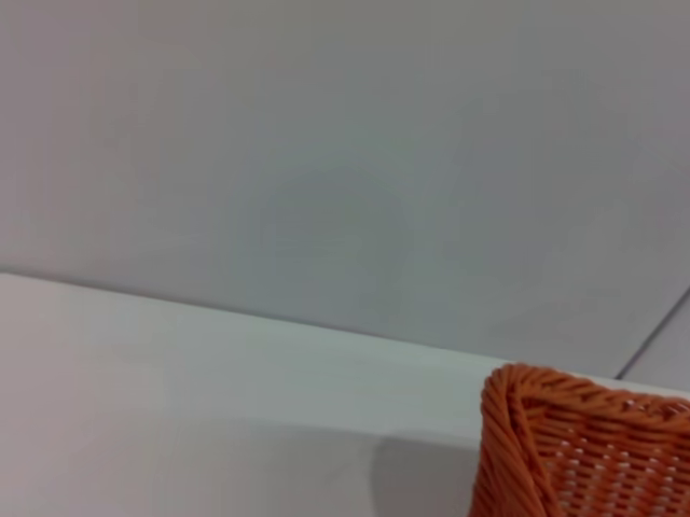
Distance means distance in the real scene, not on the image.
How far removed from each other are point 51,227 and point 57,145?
0.045 m

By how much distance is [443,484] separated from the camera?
322 millimetres

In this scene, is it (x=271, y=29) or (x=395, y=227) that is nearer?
(x=271, y=29)

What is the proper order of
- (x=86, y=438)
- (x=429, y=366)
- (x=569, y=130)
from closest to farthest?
(x=86, y=438) → (x=569, y=130) → (x=429, y=366)

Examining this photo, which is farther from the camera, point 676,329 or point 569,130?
point 676,329

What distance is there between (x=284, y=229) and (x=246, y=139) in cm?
5.4

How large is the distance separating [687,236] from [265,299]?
243 millimetres

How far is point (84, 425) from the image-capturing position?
28.3 cm

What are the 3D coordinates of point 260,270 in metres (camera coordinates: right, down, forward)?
(-0.042, 0.005, 0.357)

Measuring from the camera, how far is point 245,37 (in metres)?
0.284

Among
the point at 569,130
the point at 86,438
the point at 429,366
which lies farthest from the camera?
the point at 429,366

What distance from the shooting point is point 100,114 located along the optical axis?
29.6cm

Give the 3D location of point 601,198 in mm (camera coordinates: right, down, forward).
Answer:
(141, -34, 355)

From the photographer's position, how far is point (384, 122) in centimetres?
31.4

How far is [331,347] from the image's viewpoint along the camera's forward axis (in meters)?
0.375

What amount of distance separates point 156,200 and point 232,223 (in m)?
0.039

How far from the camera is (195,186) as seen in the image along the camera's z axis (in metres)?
0.323

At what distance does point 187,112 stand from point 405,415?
0.190 metres

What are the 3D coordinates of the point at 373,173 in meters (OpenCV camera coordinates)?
(0.018, -0.044, 0.330)

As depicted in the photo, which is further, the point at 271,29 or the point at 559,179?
the point at 559,179

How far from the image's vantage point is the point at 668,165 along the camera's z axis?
347mm

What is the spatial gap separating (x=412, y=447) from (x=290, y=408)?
65 mm

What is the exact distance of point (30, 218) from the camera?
1.057 feet
